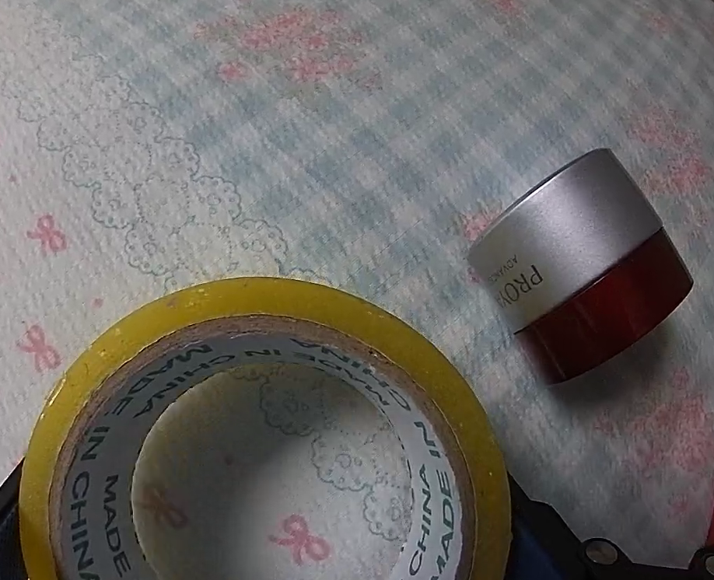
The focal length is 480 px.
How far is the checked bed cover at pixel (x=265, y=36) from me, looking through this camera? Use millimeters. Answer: 161 millimetres from the camera.
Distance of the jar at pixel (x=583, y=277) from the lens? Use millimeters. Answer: 102 millimetres from the camera.
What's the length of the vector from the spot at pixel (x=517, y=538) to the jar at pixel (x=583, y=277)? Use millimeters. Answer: I'd say 58 millimetres.
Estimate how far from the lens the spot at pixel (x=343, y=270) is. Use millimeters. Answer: 139 millimetres from the camera.
